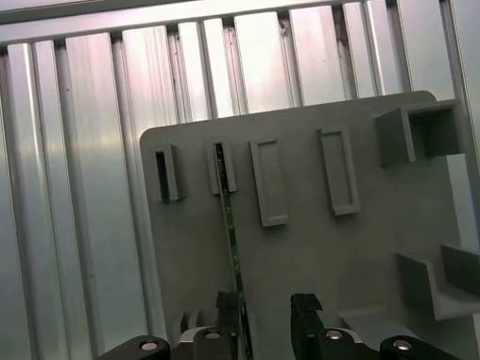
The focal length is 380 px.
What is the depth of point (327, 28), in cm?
26.7
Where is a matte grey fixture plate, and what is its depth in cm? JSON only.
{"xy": [330, 246], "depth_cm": 25.1}
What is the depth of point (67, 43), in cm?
26.1
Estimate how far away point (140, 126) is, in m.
0.259
